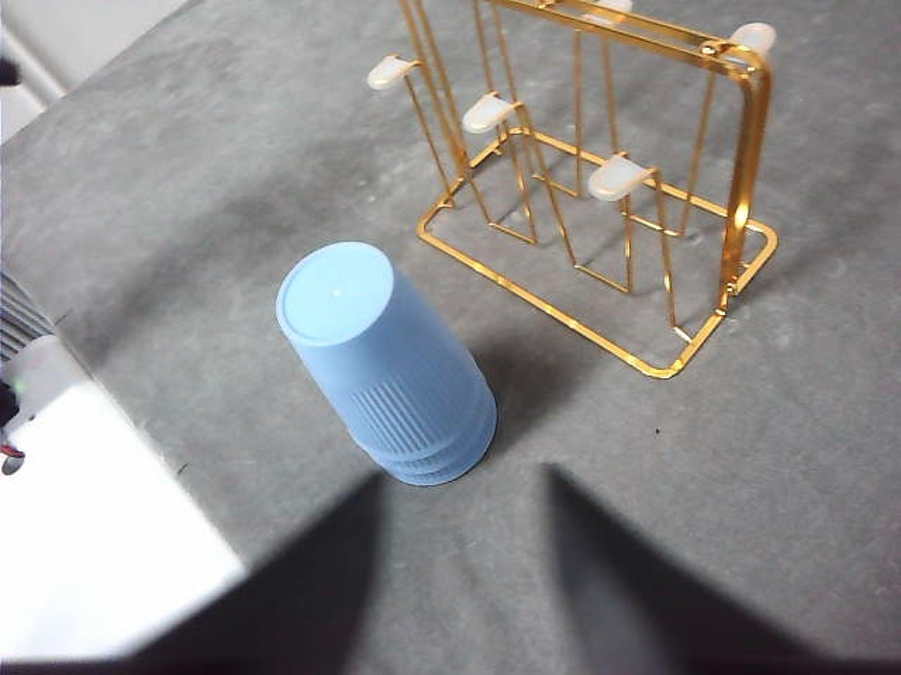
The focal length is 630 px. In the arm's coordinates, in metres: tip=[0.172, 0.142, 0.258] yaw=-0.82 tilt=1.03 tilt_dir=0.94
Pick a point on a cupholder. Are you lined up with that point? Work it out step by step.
Cupholder: pixel (742, 155)
Going straight down, the gripper lands: below the picture
Offset right in the picture ~ 0.102 m
Offset up in the picture ~ 0.191 m
Picture right, in the arm's axes = (cos(yaw), sin(yaw)) = (cos(-0.82), sin(-0.82)) = (0.682, -0.731)
Picture up, in the arm's axes = (-sin(yaw), cos(yaw)) = (0.731, 0.682)
Move = offset right * picture right + offset up * picture up = 0.102 * (0.682, -0.731) + 0.191 * (0.731, 0.682) = (0.209, 0.056) m
New position = tip + move = (0.172, 0.142) + (0.209, 0.056) = (0.381, 0.198) m
Length of the move = sqrt(0.209**2 + 0.056**2) = 0.216 m
Lined up (within 0.02 m)? 0.216 >= 0.02, so no
